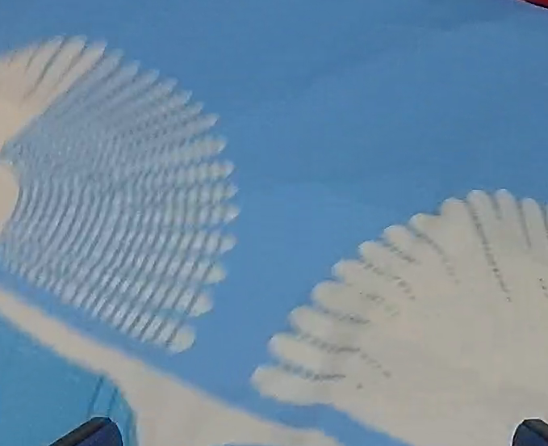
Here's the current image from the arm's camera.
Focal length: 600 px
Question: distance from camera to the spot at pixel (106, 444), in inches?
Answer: approx. 4.9 inches

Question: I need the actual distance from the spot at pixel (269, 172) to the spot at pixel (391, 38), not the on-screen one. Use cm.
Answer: approx. 15.5 centimeters

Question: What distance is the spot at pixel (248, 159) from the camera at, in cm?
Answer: approx. 28.0 centimeters

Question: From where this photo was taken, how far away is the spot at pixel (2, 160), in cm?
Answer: approx. 28.0 centimeters

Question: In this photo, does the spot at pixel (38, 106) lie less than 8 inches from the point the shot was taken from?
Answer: no

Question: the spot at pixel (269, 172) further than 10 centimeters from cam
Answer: yes

